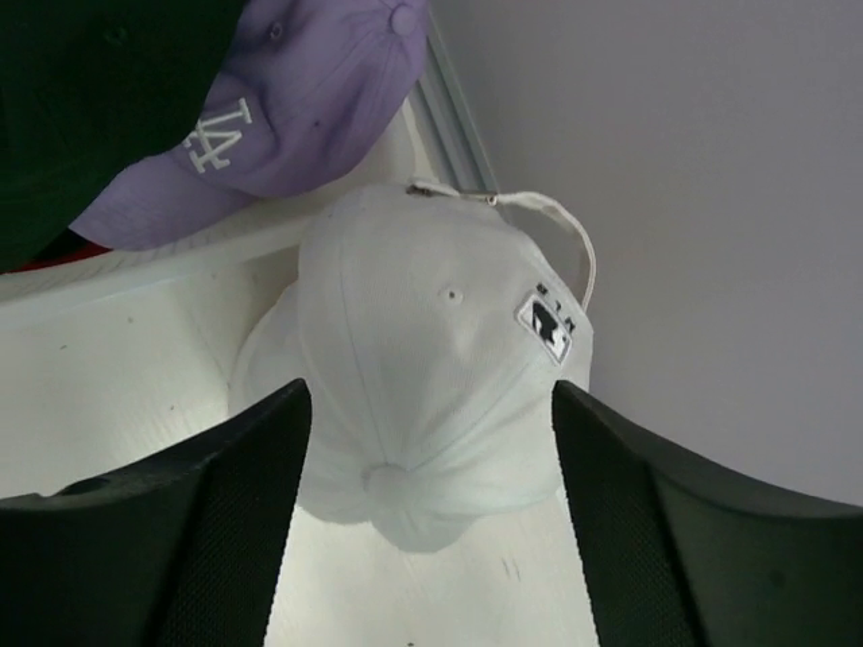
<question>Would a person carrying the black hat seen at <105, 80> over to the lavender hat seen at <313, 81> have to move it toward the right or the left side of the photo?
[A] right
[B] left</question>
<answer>A</answer>
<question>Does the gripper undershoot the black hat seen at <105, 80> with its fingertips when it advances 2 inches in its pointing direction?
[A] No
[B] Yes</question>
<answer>B</answer>
